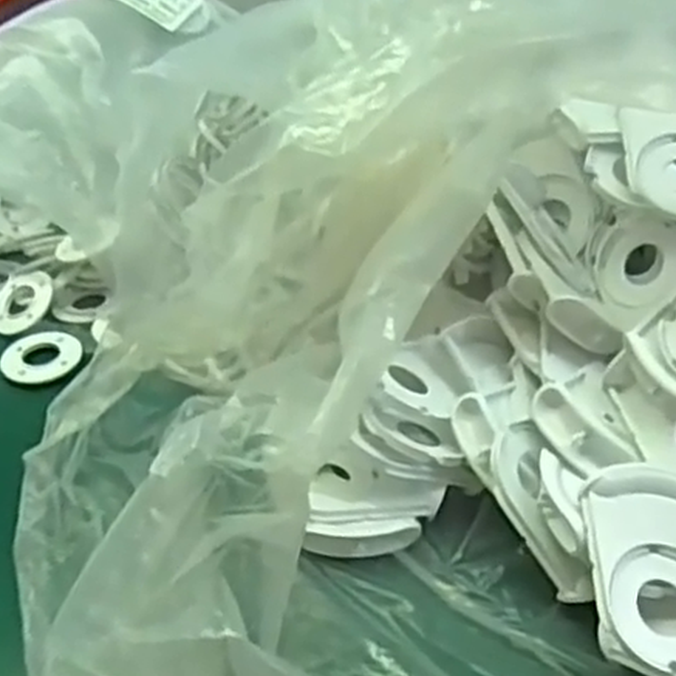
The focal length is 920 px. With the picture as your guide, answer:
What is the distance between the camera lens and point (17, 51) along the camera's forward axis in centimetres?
62.4

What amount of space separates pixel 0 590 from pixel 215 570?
12.9 centimetres

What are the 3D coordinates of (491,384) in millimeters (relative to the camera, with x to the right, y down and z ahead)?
(79, 24, 474)

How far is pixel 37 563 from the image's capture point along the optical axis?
43.6 cm

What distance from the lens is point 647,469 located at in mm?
391

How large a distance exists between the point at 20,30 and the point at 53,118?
0.090 meters

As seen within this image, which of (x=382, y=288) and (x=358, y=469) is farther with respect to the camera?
(x=358, y=469)

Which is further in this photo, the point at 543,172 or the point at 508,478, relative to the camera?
the point at 543,172

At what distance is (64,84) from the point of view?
1.968ft

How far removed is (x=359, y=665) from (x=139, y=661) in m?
0.089

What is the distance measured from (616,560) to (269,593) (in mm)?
142

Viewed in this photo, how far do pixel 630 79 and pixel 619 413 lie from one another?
0.155m

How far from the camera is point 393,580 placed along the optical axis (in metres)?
0.434

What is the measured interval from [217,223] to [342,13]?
14.8 centimetres

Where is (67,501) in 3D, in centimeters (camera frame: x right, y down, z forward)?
(-13.2, 8.0, 46.7)

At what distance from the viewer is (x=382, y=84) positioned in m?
0.419

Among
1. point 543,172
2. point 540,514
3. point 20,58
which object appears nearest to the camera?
point 540,514

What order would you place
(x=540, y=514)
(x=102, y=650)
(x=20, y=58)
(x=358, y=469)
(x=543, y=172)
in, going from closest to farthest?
(x=102, y=650) → (x=540, y=514) → (x=358, y=469) → (x=543, y=172) → (x=20, y=58)

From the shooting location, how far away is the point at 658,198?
0.462 metres

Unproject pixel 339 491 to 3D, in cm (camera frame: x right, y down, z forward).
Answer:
(0.1, 7.6, 46.3)

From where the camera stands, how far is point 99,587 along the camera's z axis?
0.377m

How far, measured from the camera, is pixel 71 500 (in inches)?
18.49

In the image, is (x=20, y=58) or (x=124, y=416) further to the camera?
(x=20, y=58)
